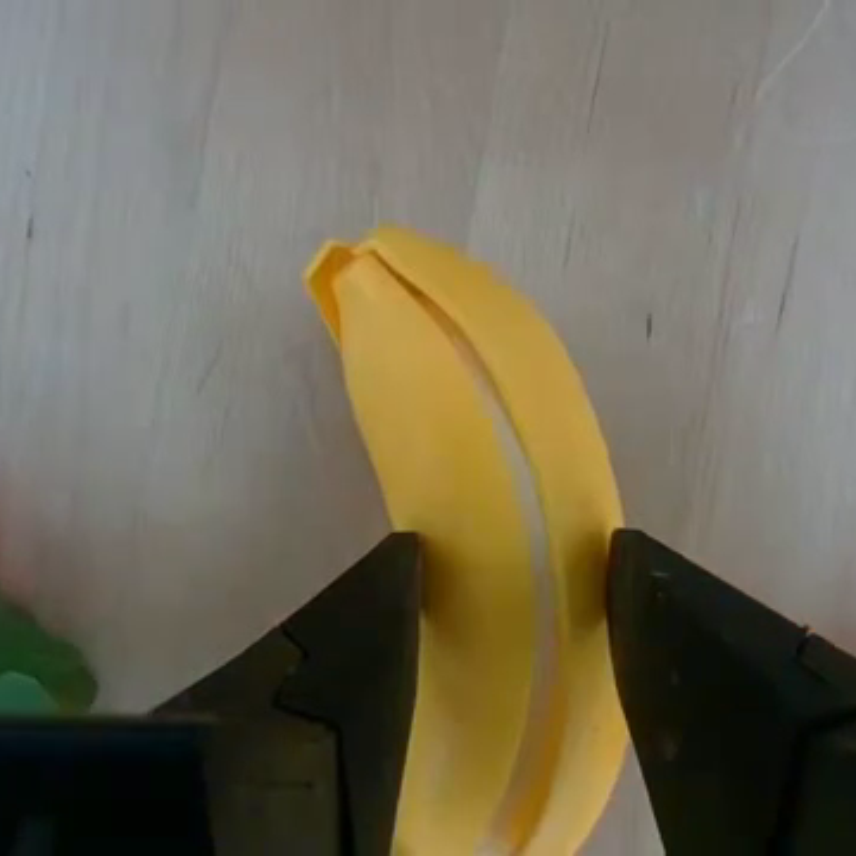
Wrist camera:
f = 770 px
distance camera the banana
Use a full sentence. The distance between the camera and the banana comes out to 9.8 centimeters.
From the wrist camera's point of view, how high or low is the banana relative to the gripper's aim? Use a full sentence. In the gripper's frame, the banana's up/down displacement from the approach line is 2.7 centimeters up.
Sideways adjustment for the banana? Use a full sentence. The left/right displacement of the banana relative to the tool tip is 0.5 centimeters left.
